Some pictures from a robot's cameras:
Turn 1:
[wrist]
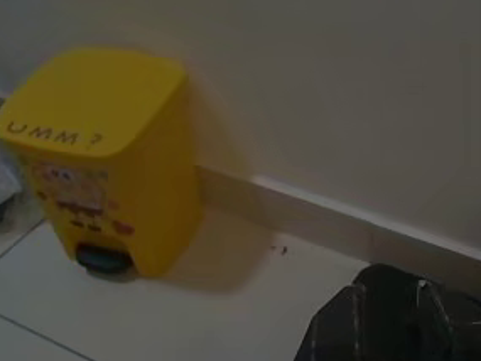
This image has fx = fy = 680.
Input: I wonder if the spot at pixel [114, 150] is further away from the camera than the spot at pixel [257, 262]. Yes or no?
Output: No.
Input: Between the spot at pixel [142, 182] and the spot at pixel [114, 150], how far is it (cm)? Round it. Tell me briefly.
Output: About 7 cm, straight-line.
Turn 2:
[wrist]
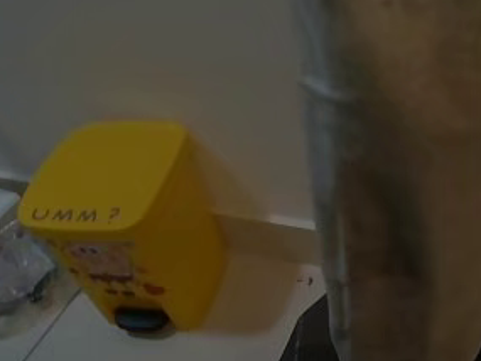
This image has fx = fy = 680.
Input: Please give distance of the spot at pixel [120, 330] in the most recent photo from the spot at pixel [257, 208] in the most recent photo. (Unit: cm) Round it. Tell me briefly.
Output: Just about 30 cm.
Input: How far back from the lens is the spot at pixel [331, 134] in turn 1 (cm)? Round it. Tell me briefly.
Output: The camera is 88 cm from the spot at pixel [331, 134] in turn 1.
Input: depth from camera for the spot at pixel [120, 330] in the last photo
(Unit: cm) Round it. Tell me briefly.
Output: Maybe 110 cm.
